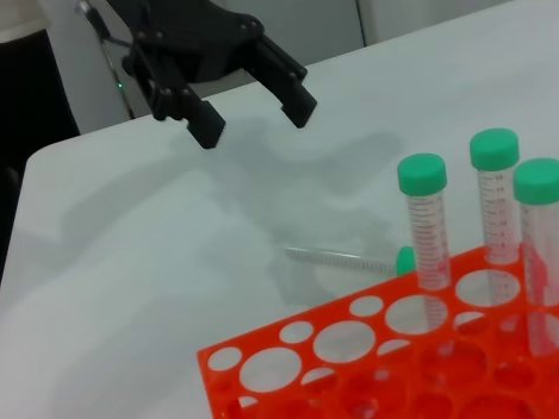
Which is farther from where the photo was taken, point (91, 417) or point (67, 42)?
point (67, 42)

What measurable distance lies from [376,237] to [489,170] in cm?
20.5

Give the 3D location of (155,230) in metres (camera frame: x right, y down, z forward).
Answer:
(-0.100, 0.017, 0.585)

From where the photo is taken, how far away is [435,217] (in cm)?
31.3

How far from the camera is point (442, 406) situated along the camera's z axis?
0.30 m

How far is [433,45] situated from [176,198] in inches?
13.44

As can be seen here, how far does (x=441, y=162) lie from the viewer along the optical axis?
303 mm

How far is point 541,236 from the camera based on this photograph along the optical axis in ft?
0.96

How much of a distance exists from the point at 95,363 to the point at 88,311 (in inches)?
2.33

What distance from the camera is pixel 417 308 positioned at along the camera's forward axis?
14.78 inches

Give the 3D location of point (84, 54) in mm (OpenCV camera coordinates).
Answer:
(-552, -440, 2079)

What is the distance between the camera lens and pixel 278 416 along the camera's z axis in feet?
1.03

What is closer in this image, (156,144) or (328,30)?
(156,144)

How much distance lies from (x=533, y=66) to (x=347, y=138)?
0.640 ft

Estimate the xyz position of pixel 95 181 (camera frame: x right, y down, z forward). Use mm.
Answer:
(-172, -26, 682)

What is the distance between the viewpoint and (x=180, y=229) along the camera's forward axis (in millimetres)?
576

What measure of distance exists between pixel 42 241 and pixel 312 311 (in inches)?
13.31

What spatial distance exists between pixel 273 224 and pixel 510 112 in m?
0.23

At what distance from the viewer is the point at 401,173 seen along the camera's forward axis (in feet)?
1.00

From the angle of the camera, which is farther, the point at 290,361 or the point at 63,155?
the point at 63,155

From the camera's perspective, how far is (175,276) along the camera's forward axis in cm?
52.3

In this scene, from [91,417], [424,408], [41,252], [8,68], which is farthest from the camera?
[8,68]

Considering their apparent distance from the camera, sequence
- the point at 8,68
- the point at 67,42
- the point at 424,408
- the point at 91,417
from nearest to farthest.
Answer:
1. the point at 424,408
2. the point at 91,417
3. the point at 8,68
4. the point at 67,42
